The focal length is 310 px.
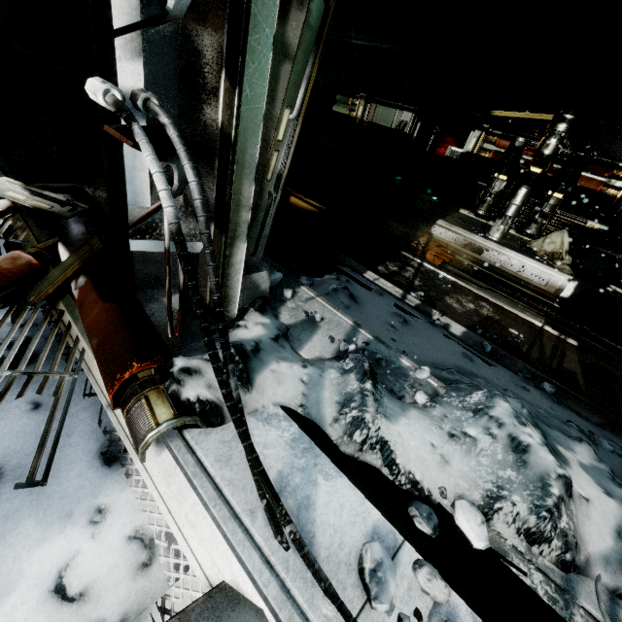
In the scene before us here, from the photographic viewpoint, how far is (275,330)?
7.70 feet

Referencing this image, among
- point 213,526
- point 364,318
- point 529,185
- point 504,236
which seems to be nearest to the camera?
point 213,526

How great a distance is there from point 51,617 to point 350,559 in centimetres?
116

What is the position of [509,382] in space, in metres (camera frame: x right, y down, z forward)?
(2.11, 0.76, 3.30)

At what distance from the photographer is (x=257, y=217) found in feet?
6.87

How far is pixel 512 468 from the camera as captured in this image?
5.52ft

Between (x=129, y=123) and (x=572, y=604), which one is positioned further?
(x=572, y=604)

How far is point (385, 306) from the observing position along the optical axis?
4031mm

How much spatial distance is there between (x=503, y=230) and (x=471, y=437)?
6370mm

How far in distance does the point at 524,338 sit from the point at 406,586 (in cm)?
407

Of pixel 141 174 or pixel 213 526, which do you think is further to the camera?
pixel 141 174

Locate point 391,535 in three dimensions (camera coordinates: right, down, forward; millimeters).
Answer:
(369, 1034, 1430)

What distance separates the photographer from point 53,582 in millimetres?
1224

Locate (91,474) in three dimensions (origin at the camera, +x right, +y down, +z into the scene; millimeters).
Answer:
(-1069, 799, 1518)

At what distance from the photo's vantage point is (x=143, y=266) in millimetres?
2213

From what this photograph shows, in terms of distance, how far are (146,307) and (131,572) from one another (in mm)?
1457

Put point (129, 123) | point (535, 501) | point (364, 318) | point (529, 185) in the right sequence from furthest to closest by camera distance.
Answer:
point (529, 185) → point (364, 318) → point (535, 501) → point (129, 123)

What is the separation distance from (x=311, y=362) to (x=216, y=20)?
1.98m

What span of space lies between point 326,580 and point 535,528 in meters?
1.08

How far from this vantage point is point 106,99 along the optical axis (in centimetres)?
125

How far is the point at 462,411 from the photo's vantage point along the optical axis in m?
2.02

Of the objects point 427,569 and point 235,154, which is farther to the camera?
point 235,154

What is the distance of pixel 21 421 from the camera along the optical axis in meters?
1.64
